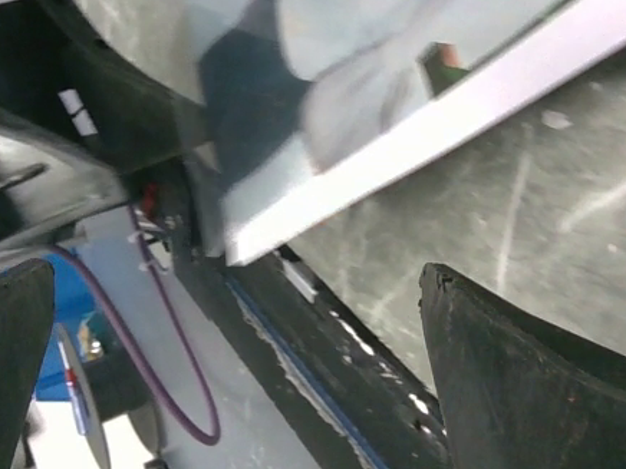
Q1. Please tell me whether the surface at (498, 86) or the surface at (391, 400) is farther from the camera.
A1. The surface at (391, 400).

Q2. depth of the surface at (273, 26)
Roughly is fine.
A2. 259 millimeters.

Q3. Which is farther from the spot the photo was taken from, the surface at (91, 380) or the surface at (6, 218)?
A3. The surface at (91, 380).

Q4. i need the depth for the surface at (475, 263)
Roughly is fine.
A4. 223 millimeters.

Q5. Let me check the distance from the surface at (411, 433) to the surface at (273, 26). Roughly is fine.
A5. 190 millimeters.

